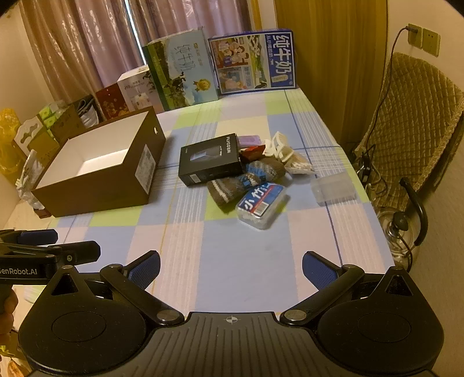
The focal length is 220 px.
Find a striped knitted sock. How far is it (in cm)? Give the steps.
Pixel: (266, 169)
Endpoints: (211, 195), (282, 163)
Apparent size = sqrt((282 - 211)^2 + (195 - 163)^2) = 78 px
True size ≈ 14.4 cm
Depth = focal length * true size / apparent size = 220 * 14.4 / 78 = 40.6 cm
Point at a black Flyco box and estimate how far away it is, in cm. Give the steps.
Pixel: (211, 159)
Endpoints: (179, 166), (239, 153)
Apparent size = sqrt((239 - 179)^2 + (166 - 153)^2) = 61 px
True size ≈ 12.5 cm
Depth = focal length * true size / apparent size = 220 * 12.5 / 61 = 45.1 cm
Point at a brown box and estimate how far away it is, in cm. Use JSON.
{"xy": [115, 148], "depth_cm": 60.0}
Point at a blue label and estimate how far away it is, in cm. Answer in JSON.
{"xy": [258, 199], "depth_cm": 36.1}
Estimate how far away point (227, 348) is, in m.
0.044
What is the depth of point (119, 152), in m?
0.604
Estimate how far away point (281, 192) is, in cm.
36.8
